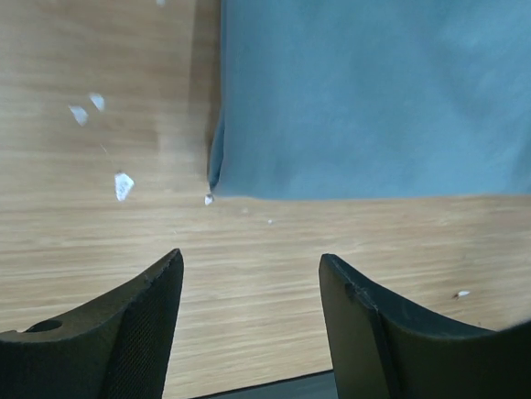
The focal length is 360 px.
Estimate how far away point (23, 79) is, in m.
0.145
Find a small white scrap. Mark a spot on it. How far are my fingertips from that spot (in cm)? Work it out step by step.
Where the fingertips would meet: pixel (253, 257), depth: about 14.9 cm
Small white scrap: pixel (124, 182), depth: about 18.4 cm
Forward = object depth - fingertip depth = 18.4 - 14.9 = 3.5 cm
Right of the fingertips: about -6.7 cm
Down from the fingertips: about -3.4 cm
Distance = sqrt(forward^2 + right^2 + down^2) = sqrt(3.5^2 + (-6.7)^2 + (-3.4)^2) = 8.3 cm
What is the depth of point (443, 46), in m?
0.178
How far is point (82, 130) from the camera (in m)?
0.163
